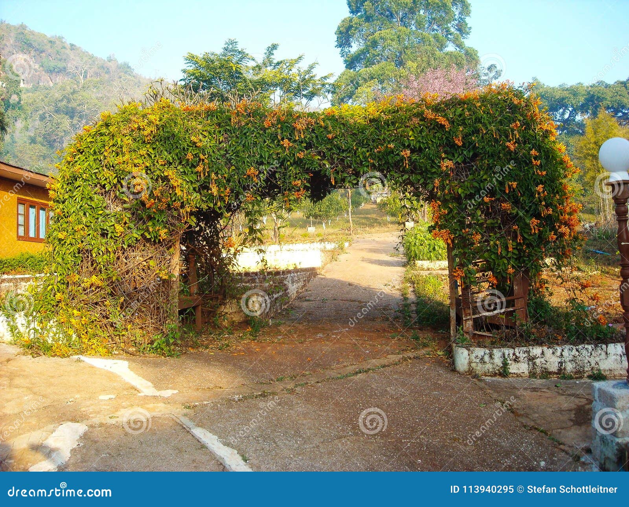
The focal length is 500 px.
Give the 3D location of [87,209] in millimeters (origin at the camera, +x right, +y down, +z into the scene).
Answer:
(-3271, -638, 7188)

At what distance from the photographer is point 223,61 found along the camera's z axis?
103 ft

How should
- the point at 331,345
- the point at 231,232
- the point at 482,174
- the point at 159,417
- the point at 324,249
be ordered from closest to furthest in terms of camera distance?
the point at 159,417 < the point at 482,174 < the point at 331,345 < the point at 231,232 < the point at 324,249

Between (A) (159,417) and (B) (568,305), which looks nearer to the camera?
(A) (159,417)

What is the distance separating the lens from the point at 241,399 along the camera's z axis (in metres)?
5.73

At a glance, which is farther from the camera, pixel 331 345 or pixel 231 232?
pixel 231 232

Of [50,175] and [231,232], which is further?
[231,232]

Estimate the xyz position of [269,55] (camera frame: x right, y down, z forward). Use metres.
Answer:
(-3.38, -14.98, 37.69)

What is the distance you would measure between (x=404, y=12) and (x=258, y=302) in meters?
52.9

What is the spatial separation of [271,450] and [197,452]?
0.64 metres

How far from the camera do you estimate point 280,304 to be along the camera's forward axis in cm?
1159

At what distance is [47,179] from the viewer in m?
15.6

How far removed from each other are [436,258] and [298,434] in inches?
575

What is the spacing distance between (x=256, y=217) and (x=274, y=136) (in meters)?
1.44

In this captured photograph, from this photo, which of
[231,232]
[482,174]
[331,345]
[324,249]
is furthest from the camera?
[324,249]

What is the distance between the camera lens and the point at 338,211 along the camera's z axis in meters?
39.3

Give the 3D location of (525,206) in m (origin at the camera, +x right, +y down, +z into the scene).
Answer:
(2.89, -0.65, 6.82)

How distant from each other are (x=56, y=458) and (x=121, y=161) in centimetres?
433

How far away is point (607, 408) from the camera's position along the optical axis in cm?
413

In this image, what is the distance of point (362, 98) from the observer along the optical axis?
1668 inches

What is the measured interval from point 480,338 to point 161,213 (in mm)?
5014

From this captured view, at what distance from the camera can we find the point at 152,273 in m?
7.50

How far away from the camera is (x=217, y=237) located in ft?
31.9
